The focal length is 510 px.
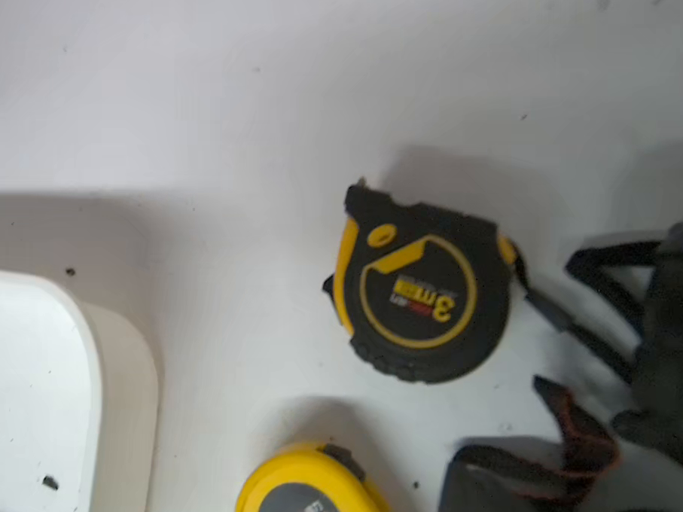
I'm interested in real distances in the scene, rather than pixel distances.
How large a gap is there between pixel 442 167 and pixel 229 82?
0.388 ft

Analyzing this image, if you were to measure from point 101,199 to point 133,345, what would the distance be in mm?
95

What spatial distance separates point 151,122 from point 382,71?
0.130 metres

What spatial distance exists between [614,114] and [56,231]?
28.1 centimetres

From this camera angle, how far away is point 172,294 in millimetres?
255

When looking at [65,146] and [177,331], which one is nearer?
[177,331]

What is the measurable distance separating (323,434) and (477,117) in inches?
5.66

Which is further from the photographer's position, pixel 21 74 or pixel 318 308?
pixel 21 74

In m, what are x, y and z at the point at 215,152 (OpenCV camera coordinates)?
(-0.067, -0.052, 0.263)

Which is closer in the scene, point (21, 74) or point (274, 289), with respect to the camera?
point (274, 289)

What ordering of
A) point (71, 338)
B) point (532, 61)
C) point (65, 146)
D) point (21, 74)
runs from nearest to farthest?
1. point (532, 61)
2. point (71, 338)
3. point (65, 146)
4. point (21, 74)

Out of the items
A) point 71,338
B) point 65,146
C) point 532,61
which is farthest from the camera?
point 65,146

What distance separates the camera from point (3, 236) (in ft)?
0.941

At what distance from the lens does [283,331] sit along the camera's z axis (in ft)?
0.792

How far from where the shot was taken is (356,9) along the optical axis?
0.260 metres

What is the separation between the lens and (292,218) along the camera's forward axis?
249 millimetres

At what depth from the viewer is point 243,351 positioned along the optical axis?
244mm

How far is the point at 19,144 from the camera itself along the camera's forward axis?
297 millimetres

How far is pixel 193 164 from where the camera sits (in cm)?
26.5

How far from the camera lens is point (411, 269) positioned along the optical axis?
20.1cm

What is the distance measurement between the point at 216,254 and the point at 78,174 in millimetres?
110

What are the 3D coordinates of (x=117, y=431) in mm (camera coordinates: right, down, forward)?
(-91, 67, 197)

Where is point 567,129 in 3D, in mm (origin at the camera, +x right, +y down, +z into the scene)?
(86, -49, 232)
